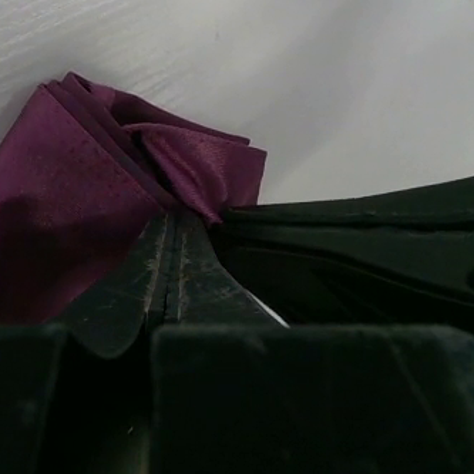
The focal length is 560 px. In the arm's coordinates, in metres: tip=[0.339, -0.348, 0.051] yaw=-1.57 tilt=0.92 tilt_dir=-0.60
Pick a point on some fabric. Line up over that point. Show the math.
Fabric: pixel (91, 160)
Going straight down, the gripper lands at: (113, 200)
Error right in the image: about -0.017 m
Error up in the image: about 0.018 m
Image right, in the arm's axes = (cos(yaw), sin(yaw)) = (cos(-1.57), sin(-1.57)) = (0.001, -1.000)
Image up, in the arm's axes = (-sin(yaw), cos(yaw)) = (1.000, 0.001)
Move = error right * image right + error up * image up = -0.017 * (0.001, -1.000) + 0.018 * (1.000, 0.001) = (0.018, 0.017) m
Target = tip + move = (0.339, -0.348) + (0.018, 0.017) = (0.357, -0.331) m
Distance to move = sqrt(0.018^2 + 0.017^2) = 0.025 m
Already lined up (within 0.02 m)? 0.025 >= 0.02, so no
